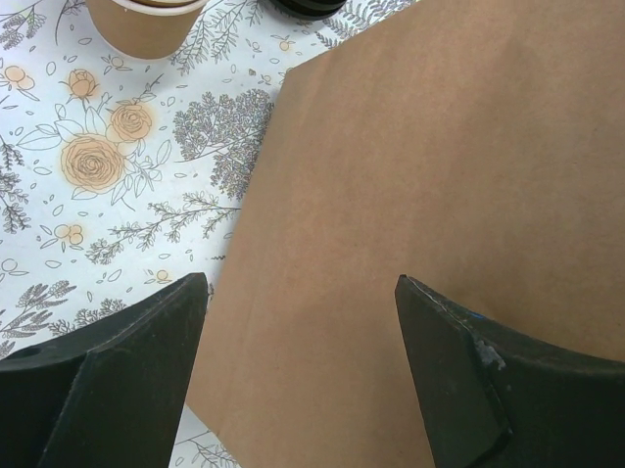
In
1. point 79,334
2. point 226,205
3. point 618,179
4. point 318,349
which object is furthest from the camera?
point 226,205

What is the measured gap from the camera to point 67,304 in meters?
0.26

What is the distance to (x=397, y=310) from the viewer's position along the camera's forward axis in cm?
15.4

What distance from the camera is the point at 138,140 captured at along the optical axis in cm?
28.0

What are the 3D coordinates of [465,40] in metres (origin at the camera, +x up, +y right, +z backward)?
(0.088, 0.070, -0.176)

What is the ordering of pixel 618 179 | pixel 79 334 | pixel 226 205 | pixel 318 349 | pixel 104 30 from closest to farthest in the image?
pixel 79 334
pixel 618 179
pixel 318 349
pixel 104 30
pixel 226 205

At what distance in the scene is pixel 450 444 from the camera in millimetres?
96

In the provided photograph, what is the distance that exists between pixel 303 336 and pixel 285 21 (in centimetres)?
27.9

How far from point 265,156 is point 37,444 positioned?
24.8cm

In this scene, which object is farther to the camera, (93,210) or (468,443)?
(93,210)

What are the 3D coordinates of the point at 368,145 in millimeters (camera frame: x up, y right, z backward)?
(45, 28, -195)

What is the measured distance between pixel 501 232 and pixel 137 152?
251 millimetres

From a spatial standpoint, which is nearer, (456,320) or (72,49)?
(456,320)

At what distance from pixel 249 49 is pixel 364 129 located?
0.572 feet

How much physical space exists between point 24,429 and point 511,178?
0.14 meters

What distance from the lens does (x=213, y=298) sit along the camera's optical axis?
286 mm

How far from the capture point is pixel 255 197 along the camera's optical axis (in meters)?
0.28

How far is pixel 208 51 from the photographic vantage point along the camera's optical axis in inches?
12.02

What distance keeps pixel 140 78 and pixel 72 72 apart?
44mm

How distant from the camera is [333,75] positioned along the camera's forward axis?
246 mm

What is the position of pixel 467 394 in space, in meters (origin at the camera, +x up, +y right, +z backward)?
(-0.036, 0.035, -0.086)

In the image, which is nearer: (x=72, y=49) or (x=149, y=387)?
(x=149, y=387)

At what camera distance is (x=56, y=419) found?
0.06 m
